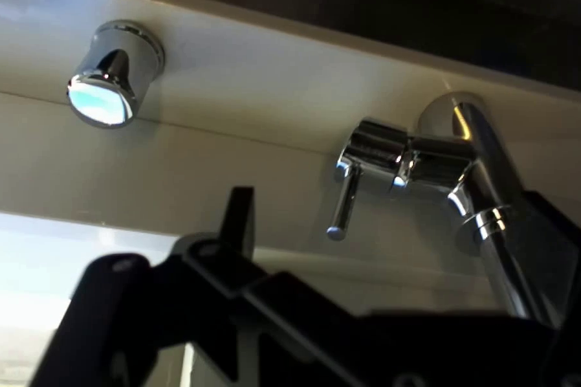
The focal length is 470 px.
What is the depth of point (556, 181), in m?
0.43
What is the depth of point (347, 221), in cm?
28.2
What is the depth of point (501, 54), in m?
0.42
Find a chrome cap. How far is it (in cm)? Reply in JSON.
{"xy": [116, 73], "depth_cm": 27.7}
